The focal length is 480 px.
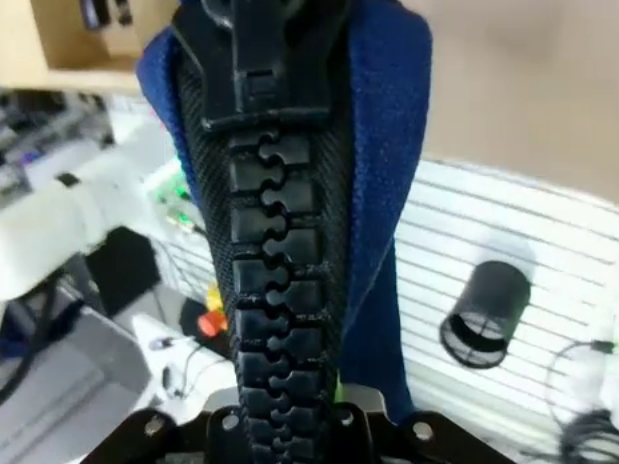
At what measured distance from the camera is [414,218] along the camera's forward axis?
1.891 ft

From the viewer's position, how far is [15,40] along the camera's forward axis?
46.3 cm

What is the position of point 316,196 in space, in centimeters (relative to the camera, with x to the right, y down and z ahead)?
(0.1, -0.6, 7.6)

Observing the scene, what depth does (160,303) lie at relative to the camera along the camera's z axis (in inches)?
105.91

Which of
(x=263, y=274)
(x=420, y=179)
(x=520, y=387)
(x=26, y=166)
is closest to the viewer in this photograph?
(x=263, y=274)

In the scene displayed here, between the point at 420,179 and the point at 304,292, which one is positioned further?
the point at 420,179

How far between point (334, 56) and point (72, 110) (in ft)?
8.035

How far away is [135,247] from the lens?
2.073 meters

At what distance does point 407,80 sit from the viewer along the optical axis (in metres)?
0.091

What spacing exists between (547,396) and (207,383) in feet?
2.022

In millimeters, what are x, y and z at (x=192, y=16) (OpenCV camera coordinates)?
(-22, -42, 86)

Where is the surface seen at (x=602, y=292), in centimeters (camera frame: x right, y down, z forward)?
(32.7, 6.5, 47.0)

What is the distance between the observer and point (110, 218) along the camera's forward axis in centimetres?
69.2

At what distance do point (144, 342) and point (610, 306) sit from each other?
878 mm

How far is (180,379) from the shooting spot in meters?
0.957

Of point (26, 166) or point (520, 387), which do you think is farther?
point (26, 166)

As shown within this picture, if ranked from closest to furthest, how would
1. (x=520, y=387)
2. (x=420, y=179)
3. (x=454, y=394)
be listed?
(x=420, y=179), (x=520, y=387), (x=454, y=394)

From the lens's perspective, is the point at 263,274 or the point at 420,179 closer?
the point at 263,274

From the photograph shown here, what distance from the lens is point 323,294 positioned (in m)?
0.077

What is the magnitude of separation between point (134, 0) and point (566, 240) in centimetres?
47.4

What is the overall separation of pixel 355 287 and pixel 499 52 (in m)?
0.268

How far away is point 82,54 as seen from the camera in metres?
0.487

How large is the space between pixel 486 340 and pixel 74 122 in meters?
2.220
